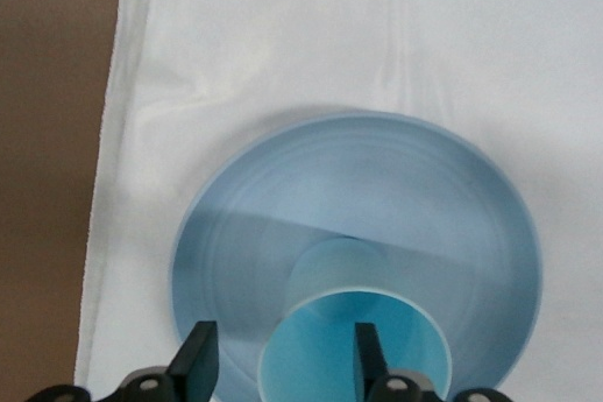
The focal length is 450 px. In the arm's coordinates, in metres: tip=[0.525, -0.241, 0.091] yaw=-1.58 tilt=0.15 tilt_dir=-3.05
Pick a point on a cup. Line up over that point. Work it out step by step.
Cup: pixel (320, 385)
Where the gripper would land: (288, 296)
Offset right in the picture ≈ 0.013 m
Offset up in the picture ≈ -0.039 m
Picture right, in the arm's axes = (cos(yaw), sin(yaw)) = (cos(-1.58), sin(-1.58)) = (-0.009, -1.000)
Picture up, in the arm's axes = (-sin(yaw), cos(yaw)) = (1.000, -0.009)
Move = offset right × picture right + offset up × picture up = 0.013 × (-0.009, -1.000) + (-0.039) × (1.000, -0.009) = (-0.039, -0.013) m
New position = tip + move = (0.525, -0.241) + (-0.039, -0.013) = (0.486, -0.254) m
Length of the move = √((-0.039)² + (-0.013)²) = 0.041 m
Lined up before moving (within 0.02 m)? 0.041 ≥ 0.02, so no
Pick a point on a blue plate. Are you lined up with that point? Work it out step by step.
Blue plate: pixel (403, 201)
Where the gripper would land: (288, 296)
Offset right in the picture ≈ 0.062 m
Offset up in the picture ≈ 0.036 m
Picture right, in the arm's axes = (cos(yaw), sin(yaw)) = (cos(-1.58), sin(-1.58)) = (-0.009, -1.000)
Picture up, in the arm's axes = (-sin(yaw), cos(yaw)) = (1.000, -0.009)
Move = offset right × picture right + offset up × picture up = 0.062 × (-0.009, -1.000) + 0.036 × (1.000, -0.009) = (0.035, -0.062) m
New position = tip + move = (0.525, -0.241) + (0.035, -0.062) = (0.560, -0.303) m
Length of the move = √(0.035² + (-0.062)²) = 0.071 m
Lined up (within 0.02 m)? 0.071 ≥ 0.02, so no
